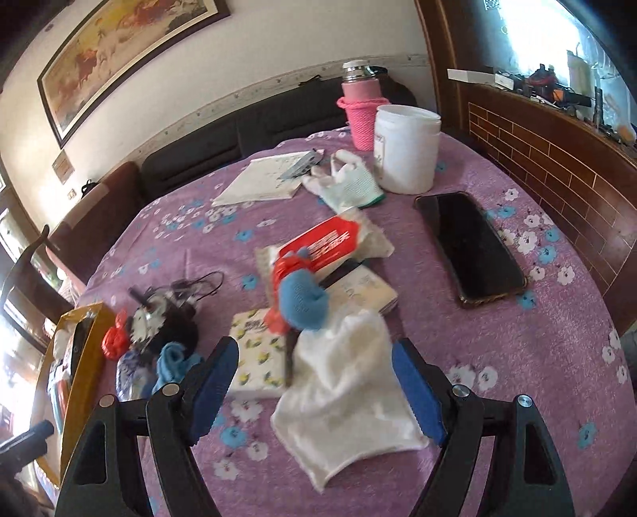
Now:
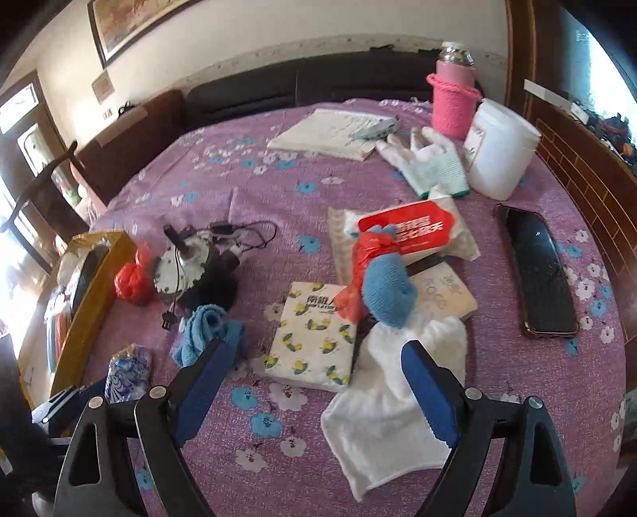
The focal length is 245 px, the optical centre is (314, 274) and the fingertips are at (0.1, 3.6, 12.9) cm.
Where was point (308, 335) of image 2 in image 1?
[248, 352]
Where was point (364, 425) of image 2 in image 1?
[308, 420]
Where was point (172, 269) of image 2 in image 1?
[142, 323]
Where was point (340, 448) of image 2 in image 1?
[295, 445]
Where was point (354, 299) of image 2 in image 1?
[279, 316]
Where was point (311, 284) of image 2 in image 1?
[248, 312]
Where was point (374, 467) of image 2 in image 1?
[327, 457]
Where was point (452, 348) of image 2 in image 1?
[368, 336]
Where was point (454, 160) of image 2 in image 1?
[363, 172]
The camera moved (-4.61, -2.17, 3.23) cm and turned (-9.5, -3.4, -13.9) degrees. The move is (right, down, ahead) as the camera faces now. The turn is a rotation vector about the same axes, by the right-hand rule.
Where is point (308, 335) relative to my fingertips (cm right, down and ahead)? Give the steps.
Same point in image 1: (248, 352)
Lens distortion: too large to triangulate
Depth by eye ≈ 15.4 cm
Right of the camera = (x - centre x) · depth / focal length = (308 - 314) · 15.4 / 245 = -0.4 cm
Down from the camera = (y - centre y) · depth / focal length = (335 - 274) · 15.4 / 245 = 3.8 cm
From the fingertips = (right, down, depth) - fingertips = (-0.4, 3.8, 15.4) - (0.1, 3.6, 12.9) = (-0.5, 0.2, 2.5) cm
Between the fingers? no
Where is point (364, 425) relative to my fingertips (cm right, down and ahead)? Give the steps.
Same point in image 1: (308, 420)
Lens distortion: too large to triangulate
Depth by eye ≈ 12.8 cm
Right of the camera ≈ 3.0 cm
Down from the camera ≈ 9.3 cm
From the fingertips = (right, down, depth) - fingertips = (3.0, 9.3, 12.8) - (0.1, 3.6, 12.9) = (2.9, 5.7, -0.1) cm
Between the fingers? no
